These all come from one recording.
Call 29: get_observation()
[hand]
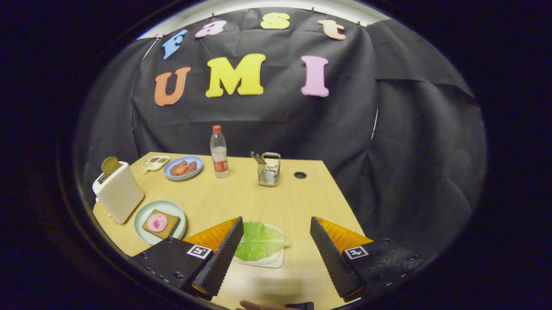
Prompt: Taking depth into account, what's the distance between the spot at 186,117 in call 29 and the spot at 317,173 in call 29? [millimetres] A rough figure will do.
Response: 853

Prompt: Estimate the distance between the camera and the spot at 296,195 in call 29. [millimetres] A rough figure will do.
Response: 443

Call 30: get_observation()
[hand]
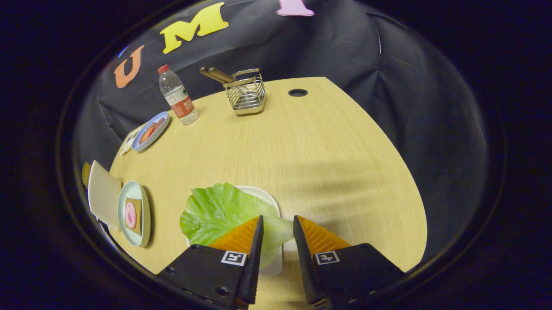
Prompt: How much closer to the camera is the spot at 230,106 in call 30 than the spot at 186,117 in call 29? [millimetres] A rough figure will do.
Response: 343

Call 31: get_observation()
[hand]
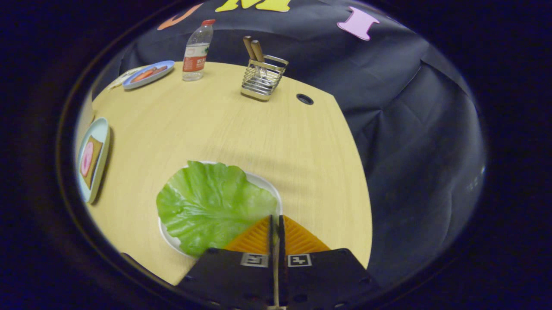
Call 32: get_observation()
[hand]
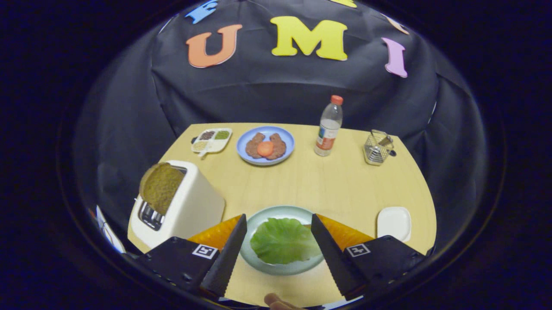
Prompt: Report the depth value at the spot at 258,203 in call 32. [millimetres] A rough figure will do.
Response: 345

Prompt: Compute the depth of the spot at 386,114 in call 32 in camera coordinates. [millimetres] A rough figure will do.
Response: 605

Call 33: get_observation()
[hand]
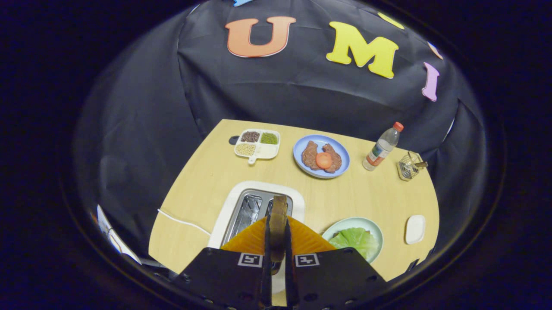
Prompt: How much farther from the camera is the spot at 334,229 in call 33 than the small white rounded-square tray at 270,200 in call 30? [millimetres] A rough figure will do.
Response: 123

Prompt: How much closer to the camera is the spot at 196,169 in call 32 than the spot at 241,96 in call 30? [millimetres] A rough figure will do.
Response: 73

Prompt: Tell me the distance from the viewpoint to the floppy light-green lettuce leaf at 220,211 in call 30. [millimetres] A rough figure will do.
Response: 151

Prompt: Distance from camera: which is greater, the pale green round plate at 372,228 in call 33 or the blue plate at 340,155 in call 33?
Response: blue plate

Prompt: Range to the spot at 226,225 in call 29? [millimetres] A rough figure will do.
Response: 115

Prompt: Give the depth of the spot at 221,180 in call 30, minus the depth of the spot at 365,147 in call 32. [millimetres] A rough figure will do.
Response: -259

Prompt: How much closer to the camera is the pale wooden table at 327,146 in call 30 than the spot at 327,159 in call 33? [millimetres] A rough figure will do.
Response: 234

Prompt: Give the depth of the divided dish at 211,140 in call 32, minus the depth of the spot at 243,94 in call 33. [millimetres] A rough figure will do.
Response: -79

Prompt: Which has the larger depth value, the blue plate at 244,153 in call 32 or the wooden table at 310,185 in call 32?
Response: blue plate

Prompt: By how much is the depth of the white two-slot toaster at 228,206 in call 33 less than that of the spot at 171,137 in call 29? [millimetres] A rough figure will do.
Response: 539

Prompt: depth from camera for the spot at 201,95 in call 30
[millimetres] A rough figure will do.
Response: 540

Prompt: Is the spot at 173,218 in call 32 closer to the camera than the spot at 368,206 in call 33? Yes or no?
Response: Yes.

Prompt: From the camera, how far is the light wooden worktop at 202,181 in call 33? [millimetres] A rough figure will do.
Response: 384

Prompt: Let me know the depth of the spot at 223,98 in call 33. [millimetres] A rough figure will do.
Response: 607

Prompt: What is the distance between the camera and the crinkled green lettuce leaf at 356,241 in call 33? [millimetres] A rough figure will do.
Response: 244

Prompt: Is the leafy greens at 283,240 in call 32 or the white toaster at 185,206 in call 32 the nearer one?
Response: white toaster

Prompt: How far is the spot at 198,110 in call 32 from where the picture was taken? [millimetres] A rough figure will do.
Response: 662

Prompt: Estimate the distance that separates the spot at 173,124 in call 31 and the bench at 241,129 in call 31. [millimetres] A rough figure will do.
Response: 123

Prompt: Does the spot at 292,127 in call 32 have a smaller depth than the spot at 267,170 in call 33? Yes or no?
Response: No.

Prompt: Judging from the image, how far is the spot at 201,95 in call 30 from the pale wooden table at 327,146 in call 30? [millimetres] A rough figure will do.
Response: 659

